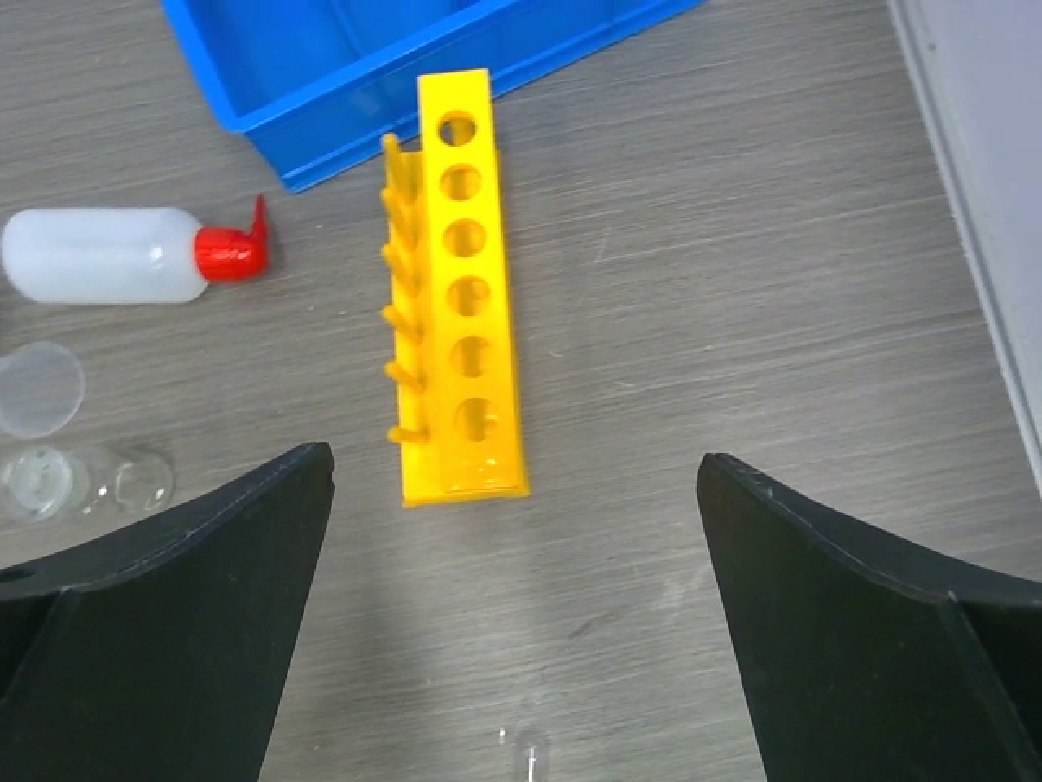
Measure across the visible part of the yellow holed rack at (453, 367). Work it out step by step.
Physical size ≈ 22.8 cm
Edges: (423, 76), (462, 498)
Size in pixels = sqrt((462 - 423)^2 + (498 - 76)^2) = 424 px
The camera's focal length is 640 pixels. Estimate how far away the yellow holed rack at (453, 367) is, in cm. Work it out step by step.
Depth = focal length * physical size / size in pixels = 640 * 22.8 / 424 = 34.4 cm
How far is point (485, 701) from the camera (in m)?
0.378
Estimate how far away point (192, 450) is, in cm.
40.8
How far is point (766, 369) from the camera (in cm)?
40.9
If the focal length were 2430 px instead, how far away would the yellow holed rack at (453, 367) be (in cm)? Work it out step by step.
Depth = focal length * physical size / size in pixels = 2430 * 22.8 / 424 = 130.7 cm
